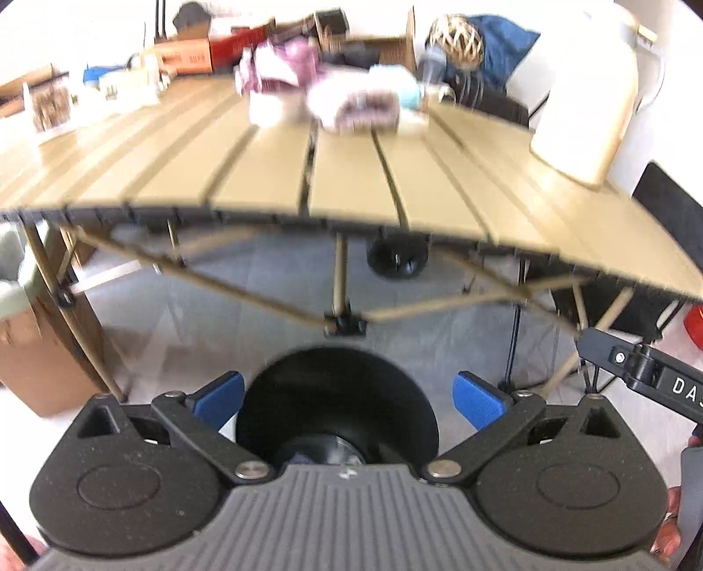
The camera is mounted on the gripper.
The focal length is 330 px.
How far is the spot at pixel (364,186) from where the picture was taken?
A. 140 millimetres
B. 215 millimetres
B. 215 millimetres
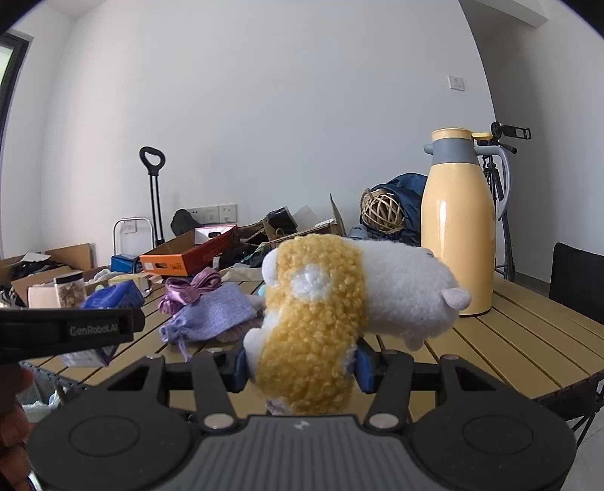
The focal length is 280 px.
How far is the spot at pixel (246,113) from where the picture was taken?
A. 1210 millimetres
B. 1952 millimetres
A. 1210 millimetres
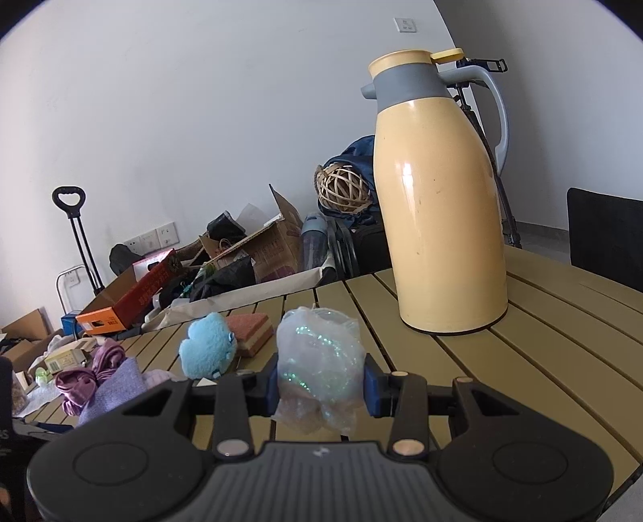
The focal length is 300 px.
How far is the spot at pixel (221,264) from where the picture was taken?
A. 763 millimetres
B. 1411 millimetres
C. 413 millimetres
A. 763 millimetres
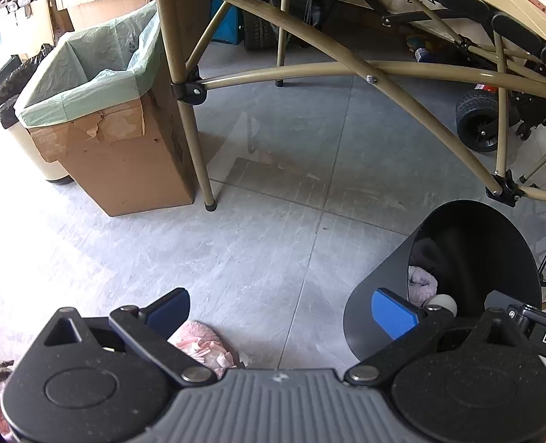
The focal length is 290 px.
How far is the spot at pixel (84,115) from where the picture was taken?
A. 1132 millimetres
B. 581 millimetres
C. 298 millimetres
C. 298 millimetres
